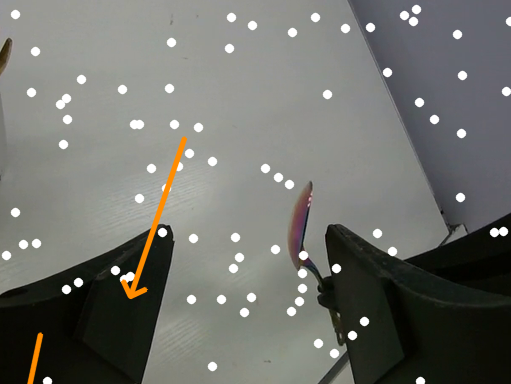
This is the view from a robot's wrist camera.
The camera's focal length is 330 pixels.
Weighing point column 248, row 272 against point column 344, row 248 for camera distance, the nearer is point column 344, row 248.
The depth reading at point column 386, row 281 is 8 centimeters.
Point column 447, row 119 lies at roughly 69 centimeters from the camera.
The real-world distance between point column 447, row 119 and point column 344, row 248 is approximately 71 centimeters.
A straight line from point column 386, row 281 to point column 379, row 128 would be 62 centimeters long.
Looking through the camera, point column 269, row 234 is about 43 centimeters away.
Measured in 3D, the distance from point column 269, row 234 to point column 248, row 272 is 6 centimeters.
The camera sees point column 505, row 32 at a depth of 58 centimeters.
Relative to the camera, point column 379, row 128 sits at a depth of 65 centimeters.
